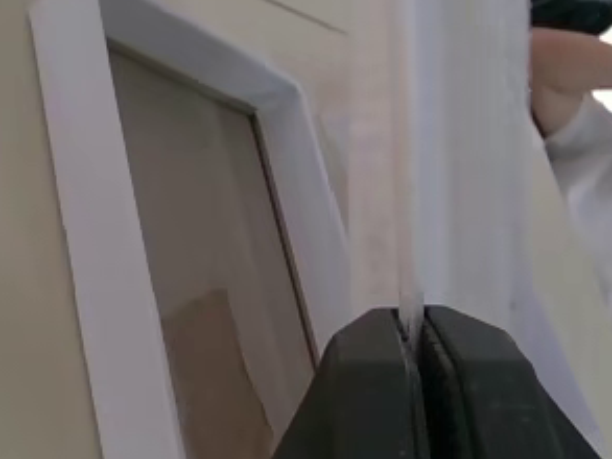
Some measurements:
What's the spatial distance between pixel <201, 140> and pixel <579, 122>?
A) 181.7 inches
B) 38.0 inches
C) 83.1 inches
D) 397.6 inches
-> B
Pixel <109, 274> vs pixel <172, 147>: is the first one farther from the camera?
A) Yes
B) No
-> B
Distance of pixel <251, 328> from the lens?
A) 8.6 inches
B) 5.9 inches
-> A
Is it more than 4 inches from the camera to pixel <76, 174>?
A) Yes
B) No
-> A
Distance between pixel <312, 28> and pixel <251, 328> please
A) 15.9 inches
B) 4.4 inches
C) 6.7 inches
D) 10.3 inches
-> C
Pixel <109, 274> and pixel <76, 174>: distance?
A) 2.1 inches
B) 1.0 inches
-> B
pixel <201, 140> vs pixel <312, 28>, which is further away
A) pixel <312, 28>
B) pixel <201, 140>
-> A
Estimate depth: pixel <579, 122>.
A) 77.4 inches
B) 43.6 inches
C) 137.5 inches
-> B
